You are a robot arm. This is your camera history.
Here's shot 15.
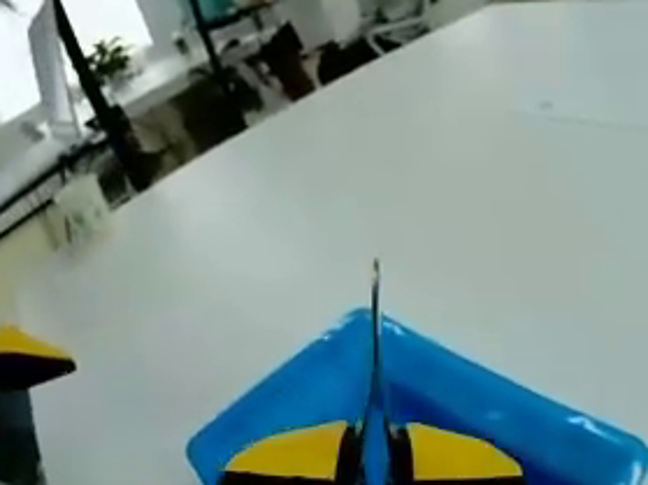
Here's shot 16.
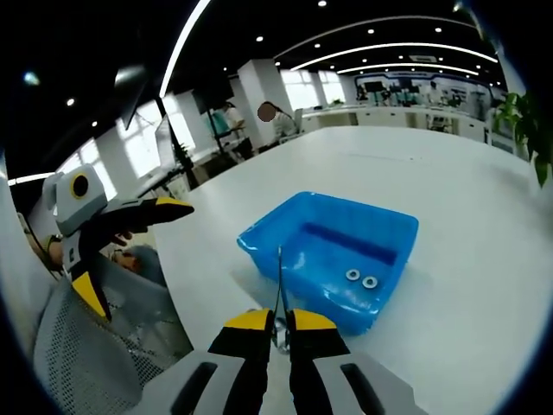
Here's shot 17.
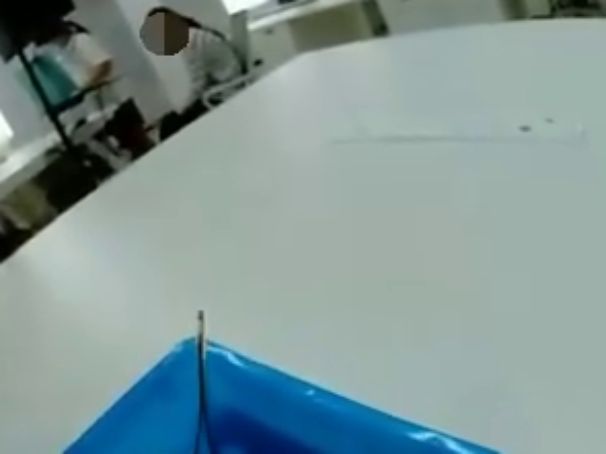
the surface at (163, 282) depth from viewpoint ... 37 centimeters
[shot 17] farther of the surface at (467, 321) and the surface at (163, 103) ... the surface at (163, 103)
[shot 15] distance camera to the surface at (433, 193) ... 43 centimeters
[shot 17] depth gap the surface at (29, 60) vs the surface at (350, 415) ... 135 centimeters
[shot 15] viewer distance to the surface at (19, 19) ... 308 centimeters
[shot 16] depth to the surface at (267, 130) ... 377 centimeters
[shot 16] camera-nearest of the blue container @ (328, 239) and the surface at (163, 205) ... the surface at (163, 205)
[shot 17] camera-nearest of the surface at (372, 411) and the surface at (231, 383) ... the surface at (372, 411)
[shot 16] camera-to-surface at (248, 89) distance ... 335 centimeters
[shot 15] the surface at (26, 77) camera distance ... 325 centimeters
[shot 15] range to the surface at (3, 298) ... 252 centimeters
